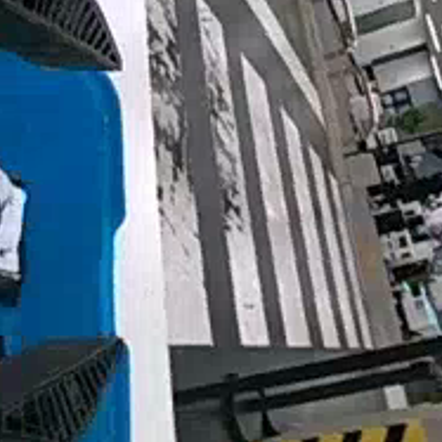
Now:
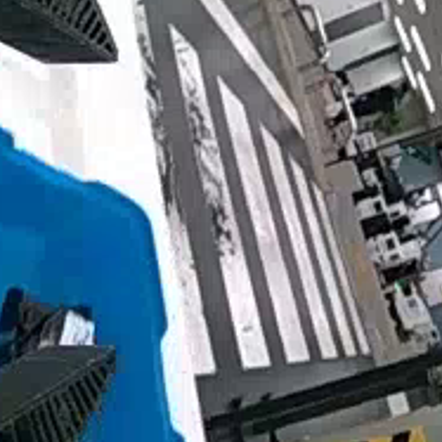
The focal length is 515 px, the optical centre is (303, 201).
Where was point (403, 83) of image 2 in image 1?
[429, 83]
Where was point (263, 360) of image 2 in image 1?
[262, 339]
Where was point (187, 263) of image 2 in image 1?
[192, 232]
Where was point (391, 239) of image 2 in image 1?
[403, 237]
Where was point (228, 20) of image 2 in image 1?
out of view
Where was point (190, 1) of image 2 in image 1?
out of view
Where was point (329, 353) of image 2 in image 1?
[331, 342]
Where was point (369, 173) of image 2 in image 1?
[388, 169]
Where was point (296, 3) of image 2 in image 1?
out of view
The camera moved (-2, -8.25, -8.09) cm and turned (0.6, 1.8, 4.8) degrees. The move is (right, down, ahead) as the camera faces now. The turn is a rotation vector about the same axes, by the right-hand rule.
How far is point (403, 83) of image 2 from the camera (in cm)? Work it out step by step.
Same point in image 1: (429, 83)
Lens distortion: small
Without the rotation = (429, 83) rotated by (-0.6, -1.8, -4.8) degrees = (402, 80)
Parallax in y = 80 − 83 = -3 px, too small to triangulate
Estimated depth ≈ 764.5 cm
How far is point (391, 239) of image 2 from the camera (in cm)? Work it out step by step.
Same point in image 1: (403, 237)
Lens distortion: small
Without the rotation = (403, 237) rotated by (-0.6, -1.8, -4.8) degrees = (389, 234)
Parallax in y = 234 − 239 = -5 px, too small to triangulate
Estimated depth ≈ 848.1 cm
